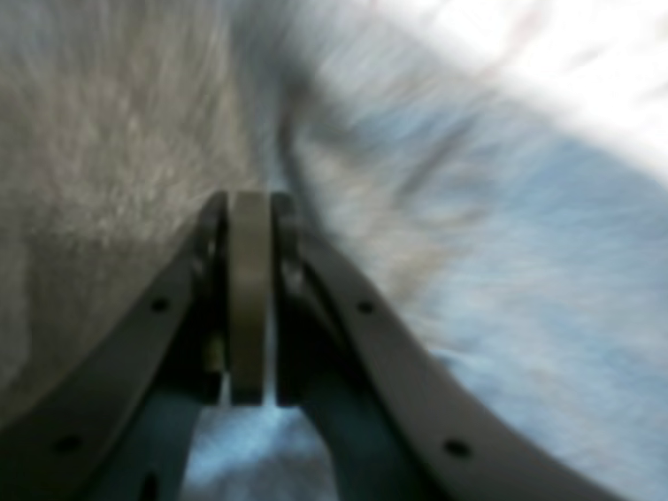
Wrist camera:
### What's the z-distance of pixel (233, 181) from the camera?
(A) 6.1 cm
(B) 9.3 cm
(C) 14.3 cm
(C)

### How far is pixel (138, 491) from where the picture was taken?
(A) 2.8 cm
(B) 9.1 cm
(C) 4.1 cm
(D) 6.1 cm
(D)

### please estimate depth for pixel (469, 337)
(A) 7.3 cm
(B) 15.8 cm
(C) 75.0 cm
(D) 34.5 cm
(B)

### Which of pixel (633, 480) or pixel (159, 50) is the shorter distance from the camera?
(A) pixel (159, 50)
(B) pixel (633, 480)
(A)

